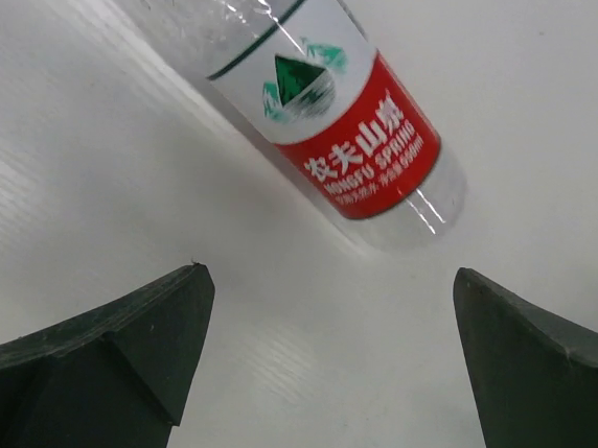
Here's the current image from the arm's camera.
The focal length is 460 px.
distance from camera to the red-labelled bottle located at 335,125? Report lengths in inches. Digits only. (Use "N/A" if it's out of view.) 7.2
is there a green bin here no
